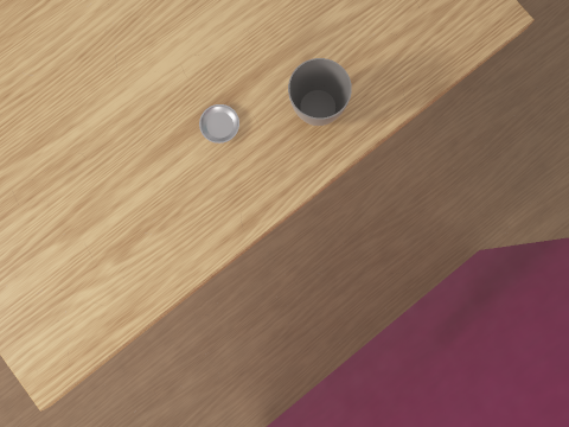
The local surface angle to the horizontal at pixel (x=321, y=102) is 0 degrees.
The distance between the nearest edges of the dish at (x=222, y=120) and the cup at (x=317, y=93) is 7.6 centimetres.
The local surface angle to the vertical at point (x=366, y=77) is 90 degrees.
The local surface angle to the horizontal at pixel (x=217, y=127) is 0 degrees.
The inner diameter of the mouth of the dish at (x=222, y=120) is 5.0 centimetres.
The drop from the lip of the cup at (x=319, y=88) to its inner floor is 7.0 centimetres.
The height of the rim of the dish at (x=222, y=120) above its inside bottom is 0.6 centimetres.
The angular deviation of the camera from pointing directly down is 7 degrees.
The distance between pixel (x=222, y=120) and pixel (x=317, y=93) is 13.3 centimetres.
